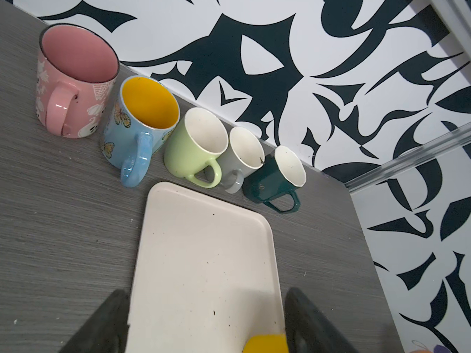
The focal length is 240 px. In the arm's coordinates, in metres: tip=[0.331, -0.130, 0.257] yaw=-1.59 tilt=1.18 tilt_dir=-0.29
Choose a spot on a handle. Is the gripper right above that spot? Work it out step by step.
Handle: at (136, 164)
Where the gripper would land: (82, 337)
Error right in the image: about 0.000 m
Error up in the image: about 0.161 m
Image right, in the arm's axes = (cos(yaw), sin(yaw)) = (cos(-1.59), sin(-1.59)) = (-0.019, -1.000)
Image up, in the arm's axes = (-sin(yaw), cos(yaw)) = (1.000, -0.019)
Move = error right * image right + error up * image up = 0.000 * (-0.019, -1.000) + 0.161 * (1.000, -0.019) = (0.161, -0.003) m
Goal = tip + move = (0.331, -0.130) + (0.161, -0.003) = (0.492, -0.133) m
Length of the move = sqrt(0.161^2 + (-0.003)^2) = 0.161 m
Lined up (within 0.02 m)? 0.161 >= 0.02, so no
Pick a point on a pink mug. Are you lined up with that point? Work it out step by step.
Pink mug: at (77, 60)
Where the gripper would land: (82, 337)
Error right in the image: about -0.103 m
Error up in the image: about 0.288 m
Image right, in the arm's axes = (cos(yaw), sin(yaw)) = (cos(-1.59), sin(-1.59)) = (-0.019, -1.000)
Image up, in the arm's axes = (-sin(yaw), cos(yaw)) = (1.000, -0.019)
Move = error right * image right + error up * image up = -0.103 * (-0.019, -1.000) + 0.288 * (1.000, -0.019) = (0.290, 0.098) m
Goal = tip + move = (0.331, -0.130) + (0.290, 0.098) = (0.621, -0.032) m
Length of the move = sqrt(0.290^2 + 0.098^2) = 0.306 m
Lined up (within 0.02 m)? 0.306 >= 0.02, so no
